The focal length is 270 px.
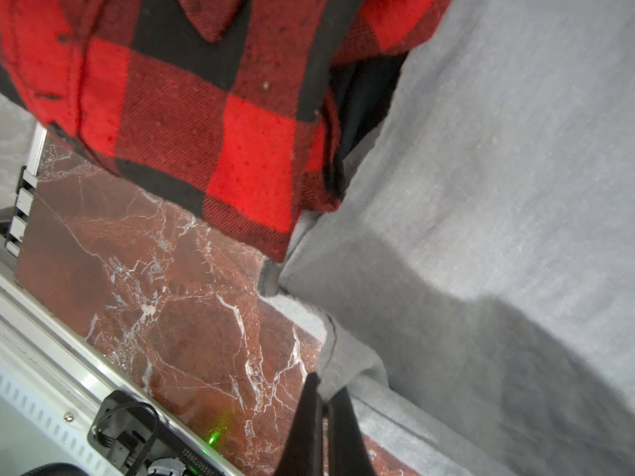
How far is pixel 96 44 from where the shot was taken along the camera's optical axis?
0.093 m

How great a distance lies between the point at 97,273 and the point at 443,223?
0.898 ft

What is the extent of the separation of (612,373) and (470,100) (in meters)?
0.156

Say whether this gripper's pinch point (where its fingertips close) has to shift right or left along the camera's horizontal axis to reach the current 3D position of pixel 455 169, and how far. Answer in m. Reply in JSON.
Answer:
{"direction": "right", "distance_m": 0.068}

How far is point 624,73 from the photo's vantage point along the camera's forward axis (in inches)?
4.37

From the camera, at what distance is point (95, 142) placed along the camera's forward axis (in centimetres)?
10.6

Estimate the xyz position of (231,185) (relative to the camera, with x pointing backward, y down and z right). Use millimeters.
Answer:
(-108, -20, -34)

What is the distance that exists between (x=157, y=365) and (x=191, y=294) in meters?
0.079

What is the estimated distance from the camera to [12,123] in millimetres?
258

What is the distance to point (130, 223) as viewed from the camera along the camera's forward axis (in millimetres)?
215

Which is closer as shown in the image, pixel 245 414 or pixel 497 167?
pixel 497 167

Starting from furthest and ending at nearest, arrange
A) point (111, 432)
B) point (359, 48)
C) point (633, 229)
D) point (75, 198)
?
point (111, 432) → point (75, 198) → point (633, 229) → point (359, 48)

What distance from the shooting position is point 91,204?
8.69 inches

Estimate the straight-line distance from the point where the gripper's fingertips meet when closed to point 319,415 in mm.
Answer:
21

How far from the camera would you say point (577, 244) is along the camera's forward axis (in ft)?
0.431

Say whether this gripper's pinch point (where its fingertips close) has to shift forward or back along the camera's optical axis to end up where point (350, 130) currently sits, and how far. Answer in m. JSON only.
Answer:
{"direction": "forward", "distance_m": 0.036}

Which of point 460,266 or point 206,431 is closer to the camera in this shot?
point 460,266

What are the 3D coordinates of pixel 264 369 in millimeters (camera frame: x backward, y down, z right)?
(-212, 96, -41)

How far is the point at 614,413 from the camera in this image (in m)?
0.142

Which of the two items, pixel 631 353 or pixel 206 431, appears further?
pixel 206 431

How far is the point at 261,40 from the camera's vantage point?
0.295 feet

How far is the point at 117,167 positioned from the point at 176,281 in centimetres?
12.4

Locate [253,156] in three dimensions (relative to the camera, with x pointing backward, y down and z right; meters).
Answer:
(-0.097, -0.028, -0.023)

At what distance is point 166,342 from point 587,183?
0.984 ft

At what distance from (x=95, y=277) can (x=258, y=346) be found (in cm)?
15.3

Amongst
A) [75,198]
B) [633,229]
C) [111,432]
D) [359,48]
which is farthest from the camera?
[111,432]

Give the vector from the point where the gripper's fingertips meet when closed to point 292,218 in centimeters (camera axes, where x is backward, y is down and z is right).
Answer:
(-0.5, -5.7, -1.2)
